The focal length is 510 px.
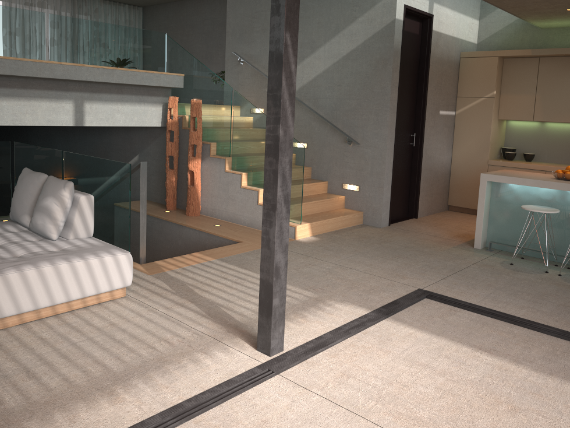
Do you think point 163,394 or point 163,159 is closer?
point 163,394

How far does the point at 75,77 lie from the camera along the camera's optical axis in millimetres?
6140

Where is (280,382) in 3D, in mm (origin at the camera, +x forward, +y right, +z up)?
(3058, -23, -965)

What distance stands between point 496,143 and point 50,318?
692cm

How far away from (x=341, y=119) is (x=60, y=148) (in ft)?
19.6

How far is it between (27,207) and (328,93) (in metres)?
4.35

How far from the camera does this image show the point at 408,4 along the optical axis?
663cm

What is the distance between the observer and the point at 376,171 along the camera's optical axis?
696 cm

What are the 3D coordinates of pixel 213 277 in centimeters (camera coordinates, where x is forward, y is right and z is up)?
(472, -64, -57)

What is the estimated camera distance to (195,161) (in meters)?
7.06

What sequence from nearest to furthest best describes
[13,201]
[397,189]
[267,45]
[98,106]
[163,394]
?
[163,394] < [13,201] < [98,106] < [397,189] < [267,45]

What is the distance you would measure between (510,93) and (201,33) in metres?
8.24

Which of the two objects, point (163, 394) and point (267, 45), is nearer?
point (163, 394)

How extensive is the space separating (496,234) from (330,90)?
2.98 m

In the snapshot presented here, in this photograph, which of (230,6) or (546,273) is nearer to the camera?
(546,273)

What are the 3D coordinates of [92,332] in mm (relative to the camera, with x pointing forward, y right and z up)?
(3530, -1290, -789)

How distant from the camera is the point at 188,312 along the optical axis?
393 centimetres

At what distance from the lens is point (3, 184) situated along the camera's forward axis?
653cm

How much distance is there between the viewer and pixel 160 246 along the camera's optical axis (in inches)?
282

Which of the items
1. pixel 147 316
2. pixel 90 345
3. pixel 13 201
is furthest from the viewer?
pixel 13 201

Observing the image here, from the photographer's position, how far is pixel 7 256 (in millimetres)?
3760

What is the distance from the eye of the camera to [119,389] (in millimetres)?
2875

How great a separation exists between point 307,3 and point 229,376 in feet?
19.5
